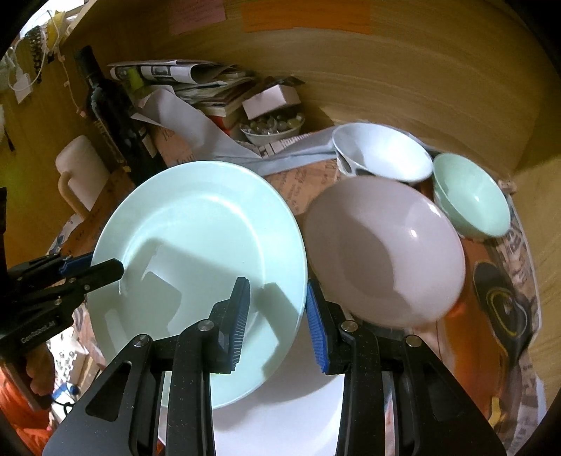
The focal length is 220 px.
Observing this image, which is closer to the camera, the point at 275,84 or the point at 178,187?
the point at 178,187

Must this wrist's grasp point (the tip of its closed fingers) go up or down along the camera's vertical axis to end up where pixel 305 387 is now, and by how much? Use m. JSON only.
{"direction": "down", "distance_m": 0.085}

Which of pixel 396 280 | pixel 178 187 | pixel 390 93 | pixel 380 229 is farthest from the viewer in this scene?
pixel 390 93

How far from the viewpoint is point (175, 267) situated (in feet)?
0.483

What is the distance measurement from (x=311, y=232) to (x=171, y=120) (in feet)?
0.911

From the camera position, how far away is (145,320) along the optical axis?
0.132 meters

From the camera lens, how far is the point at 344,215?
0.213 metres

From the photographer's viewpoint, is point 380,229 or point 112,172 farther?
point 112,172

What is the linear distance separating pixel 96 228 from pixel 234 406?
1.206 feet

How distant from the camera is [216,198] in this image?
0.159 meters

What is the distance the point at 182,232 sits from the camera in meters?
0.158

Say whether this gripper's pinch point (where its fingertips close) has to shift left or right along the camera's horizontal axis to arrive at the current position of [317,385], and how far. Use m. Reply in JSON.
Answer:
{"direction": "right", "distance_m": 0.033}

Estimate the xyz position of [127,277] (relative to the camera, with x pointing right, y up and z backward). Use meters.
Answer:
(-0.121, -0.036, -0.148)

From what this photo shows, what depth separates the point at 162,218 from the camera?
0.541 ft

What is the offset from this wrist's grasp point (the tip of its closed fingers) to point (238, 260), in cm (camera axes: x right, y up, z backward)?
(-2.5, 1.8, -1.2)

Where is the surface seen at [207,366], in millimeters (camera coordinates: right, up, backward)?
(-23, -45, -61)

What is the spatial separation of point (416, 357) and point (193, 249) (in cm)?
14.8

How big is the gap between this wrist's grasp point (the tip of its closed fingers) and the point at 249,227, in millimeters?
47

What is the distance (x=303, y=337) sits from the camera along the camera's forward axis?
16.5 cm

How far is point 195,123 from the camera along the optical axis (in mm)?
289

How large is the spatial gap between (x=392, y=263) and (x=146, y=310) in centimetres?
22.9

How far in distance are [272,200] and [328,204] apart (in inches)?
3.19

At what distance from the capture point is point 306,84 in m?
0.298

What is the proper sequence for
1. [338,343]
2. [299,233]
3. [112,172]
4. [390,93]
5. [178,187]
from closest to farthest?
[338,343], [299,233], [178,187], [390,93], [112,172]

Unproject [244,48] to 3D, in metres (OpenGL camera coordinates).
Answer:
(-0.051, 0.321, -0.275)

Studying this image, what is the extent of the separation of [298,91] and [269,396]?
0.415 meters

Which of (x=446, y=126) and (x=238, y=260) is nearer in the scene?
(x=238, y=260)
